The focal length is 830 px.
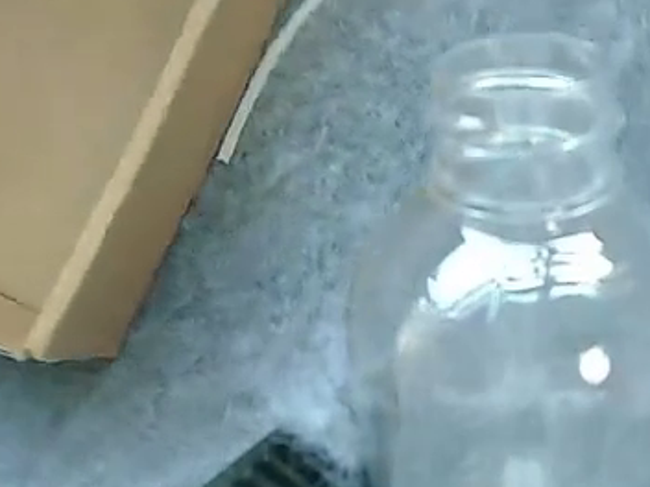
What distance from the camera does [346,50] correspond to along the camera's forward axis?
0.784 ft

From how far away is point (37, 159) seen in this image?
254mm

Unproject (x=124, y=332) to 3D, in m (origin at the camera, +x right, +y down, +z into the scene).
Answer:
(-0.055, 0.025, 0.239)

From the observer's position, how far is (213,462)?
0.232 m

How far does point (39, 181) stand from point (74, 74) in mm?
33

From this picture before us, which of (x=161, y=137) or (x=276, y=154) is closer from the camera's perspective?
(x=161, y=137)

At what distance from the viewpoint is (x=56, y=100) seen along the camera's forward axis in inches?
10.04

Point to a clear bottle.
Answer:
(521,332)

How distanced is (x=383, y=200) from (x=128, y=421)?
0.307ft

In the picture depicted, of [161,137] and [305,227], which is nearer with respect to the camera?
[161,137]

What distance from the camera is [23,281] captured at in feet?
0.818

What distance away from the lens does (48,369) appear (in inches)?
9.67

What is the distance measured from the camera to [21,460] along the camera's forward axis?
244 millimetres

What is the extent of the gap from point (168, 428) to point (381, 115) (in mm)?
105

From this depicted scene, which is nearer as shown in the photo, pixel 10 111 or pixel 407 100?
pixel 407 100

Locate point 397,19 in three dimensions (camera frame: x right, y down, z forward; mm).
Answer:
(21, -63, 237)

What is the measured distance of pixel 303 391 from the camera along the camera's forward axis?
228mm
